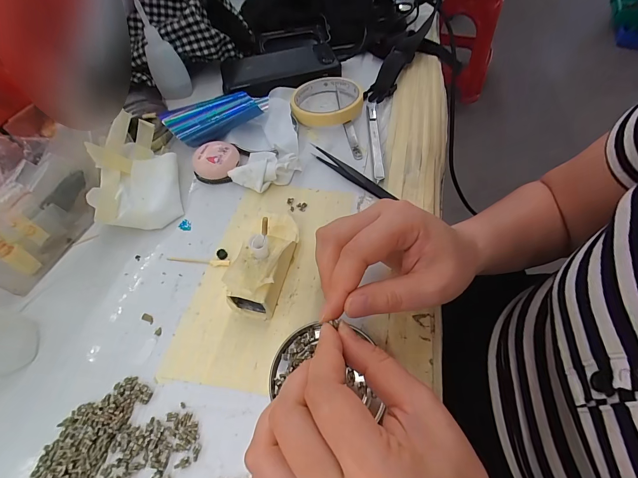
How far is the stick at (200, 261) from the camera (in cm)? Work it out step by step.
Endpoints: (168, 260), (230, 263)
Physical size ≈ 5.5 cm
Apparent size = √((230 − 168)² + (263 − 260)²) = 62 px
Focal length ≈ 310 px
Distance = focal length × physical size / apparent size = 310 × 5.5 / 62 = 27.5 cm
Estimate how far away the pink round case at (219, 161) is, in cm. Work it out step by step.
Endpoints: (192, 160), (240, 160)
Physical size ≈ 5.1 cm
Apparent size = 240 − 192 = 48 px
Distance = focal length × physical size / apparent size = 310 × 5.1 / 48 = 32.9 cm
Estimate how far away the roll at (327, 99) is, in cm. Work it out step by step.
Endpoints: (290, 102), (363, 102)
Physical size ≈ 9.1 cm
Apparent size = 363 − 290 = 73 px
Distance = focal length × physical size / apparent size = 310 × 9.1 / 73 = 38.6 cm
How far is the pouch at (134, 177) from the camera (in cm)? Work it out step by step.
Endpoints: (123, 109), (123, 227)
Physical size ≈ 11.5 cm
Apparent size = 227 − 109 = 118 px
Distance = focal length × physical size / apparent size = 310 × 11.5 / 118 = 30.2 cm
